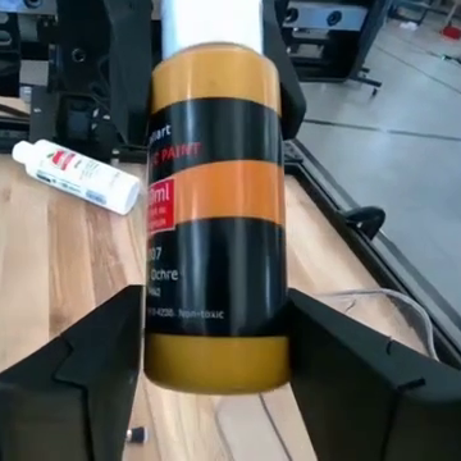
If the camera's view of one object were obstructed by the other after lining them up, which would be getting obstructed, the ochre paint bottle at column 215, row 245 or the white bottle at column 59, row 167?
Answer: The white bottle.
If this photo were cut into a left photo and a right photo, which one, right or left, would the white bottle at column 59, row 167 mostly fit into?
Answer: Left.
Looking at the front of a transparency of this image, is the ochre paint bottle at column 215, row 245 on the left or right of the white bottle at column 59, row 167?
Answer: Right.
